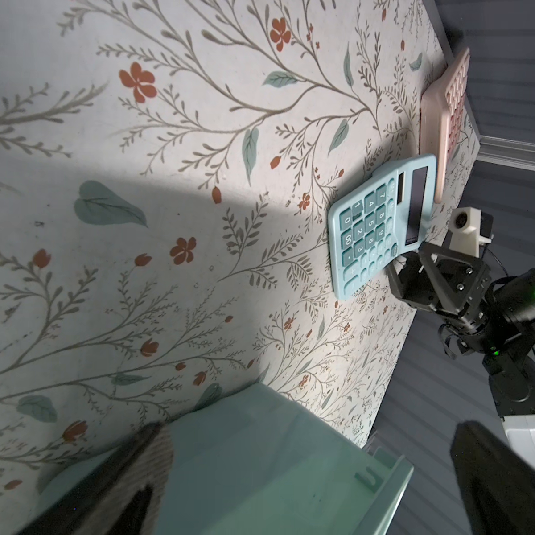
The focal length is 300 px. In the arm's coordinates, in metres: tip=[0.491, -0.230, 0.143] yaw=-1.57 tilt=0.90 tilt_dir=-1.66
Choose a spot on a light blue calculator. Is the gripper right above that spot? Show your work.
Light blue calculator: pixel (381, 216)
Going straight down, the gripper lands at: (129, 290)
Gap right in the picture ≈ 0.241 m
Gap up in the picture ≈ -0.030 m, ignoring height (the point only appears above the landing spot because of the viewpoint)
Picture right, in the arm's axes = (cos(yaw), sin(yaw)) = (cos(-1.57), sin(-1.57)) = (0.001, -1.000)
Picture up, in the arm's axes = (-sin(yaw), cos(yaw)) = (1.000, 0.001)
Move = gap right * picture right + gap up * picture up = 0.241 * (0.001, -1.000) + (-0.030) * (1.000, 0.001) = (-0.030, -0.241) m
Target = tip + move = (0.491, -0.230) + (-0.030, -0.241) = (0.461, -0.471) m
Distance to move = sqrt((-0.030)^2 + (-0.241)^2) = 0.243 m
Lined up (within 0.02 m)? 0.243 >= 0.02, so no
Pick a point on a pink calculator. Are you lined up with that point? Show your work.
Pink calculator: pixel (443, 97)
Going straight down, the gripper lands at: (129, 290)
Gap right in the picture ≈ 0.326 m
Gap up in the picture ≈ 0.072 m
Picture right, in the arm's axes = (cos(yaw), sin(yaw)) = (cos(-1.57), sin(-1.57)) = (0.001, -1.000)
Picture up, in the arm's axes = (-sin(yaw), cos(yaw)) = (1.000, 0.001)
Move = gap right * picture right + gap up * picture up = 0.326 * (0.001, -1.000) + 0.072 * (1.000, 0.001) = (0.072, -0.326) m
Target = tip + move = (0.491, -0.230) + (0.072, -0.326) = (0.563, -0.556) m
Distance to move = sqrt(0.072^2 + (-0.326)^2) = 0.334 m
Lined up (within 0.02 m)? 0.334 >= 0.02, so no
